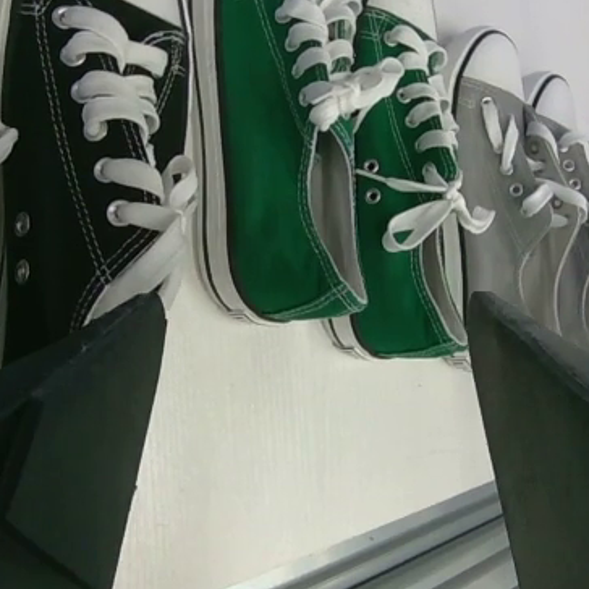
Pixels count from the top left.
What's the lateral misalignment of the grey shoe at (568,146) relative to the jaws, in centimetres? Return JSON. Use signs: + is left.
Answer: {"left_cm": -20}
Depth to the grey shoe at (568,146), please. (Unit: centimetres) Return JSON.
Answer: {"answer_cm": 49}
